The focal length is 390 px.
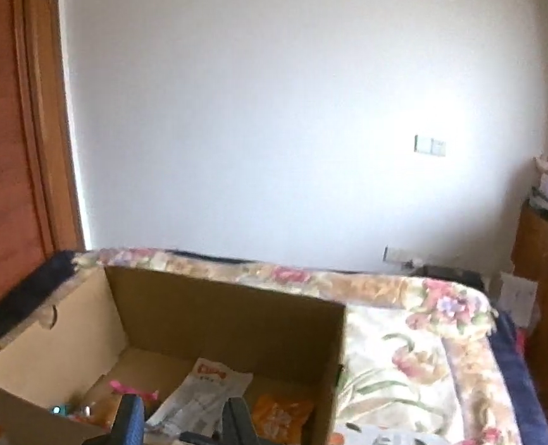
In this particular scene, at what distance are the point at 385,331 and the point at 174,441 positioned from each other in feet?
2.76

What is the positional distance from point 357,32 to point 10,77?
1515 millimetres

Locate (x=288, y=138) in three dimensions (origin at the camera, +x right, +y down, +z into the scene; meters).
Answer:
(0.087, -0.426, 1.957)

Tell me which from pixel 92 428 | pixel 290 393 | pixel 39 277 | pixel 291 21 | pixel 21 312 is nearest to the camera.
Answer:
pixel 92 428

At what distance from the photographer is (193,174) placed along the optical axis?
2.08 metres

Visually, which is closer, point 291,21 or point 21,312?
point 21,312

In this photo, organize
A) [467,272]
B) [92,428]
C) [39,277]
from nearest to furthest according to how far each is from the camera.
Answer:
[92,428] < [39,277] < [467,272]

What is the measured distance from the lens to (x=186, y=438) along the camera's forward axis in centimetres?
32.3

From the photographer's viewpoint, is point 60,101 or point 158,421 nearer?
point 158,421

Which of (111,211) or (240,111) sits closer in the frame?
(240,111)

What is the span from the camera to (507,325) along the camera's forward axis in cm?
107.7

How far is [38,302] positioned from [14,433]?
2.475 feet

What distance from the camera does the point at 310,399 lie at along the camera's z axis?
1.367 ft

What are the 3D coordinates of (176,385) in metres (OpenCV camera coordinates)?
(-0.115, 0.197, 0.432)

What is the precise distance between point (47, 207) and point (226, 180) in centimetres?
106.8

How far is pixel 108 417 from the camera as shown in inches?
12.14

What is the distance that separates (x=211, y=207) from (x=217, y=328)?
1.71 meters

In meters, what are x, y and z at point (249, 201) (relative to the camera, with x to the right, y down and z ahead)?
(-0.127, -0.113, 2.084)

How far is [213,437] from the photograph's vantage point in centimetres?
34.4

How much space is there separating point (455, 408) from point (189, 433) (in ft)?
2.29

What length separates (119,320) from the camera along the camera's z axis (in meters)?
0.48

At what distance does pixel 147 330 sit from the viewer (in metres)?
0.48

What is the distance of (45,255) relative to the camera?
1140 millimetres
